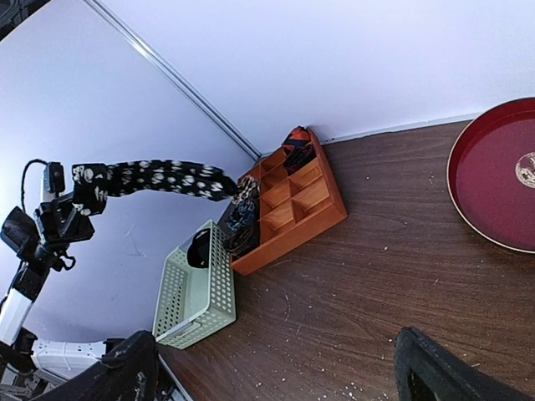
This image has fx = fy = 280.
> Left or right of the claw is the patterned cloth at <99, 181>?
1. right
2. left
2.
> The patterned cloth at <99, 181> is how far from the camera?
1. 650 millimetres
2. 385 millimetres
2.
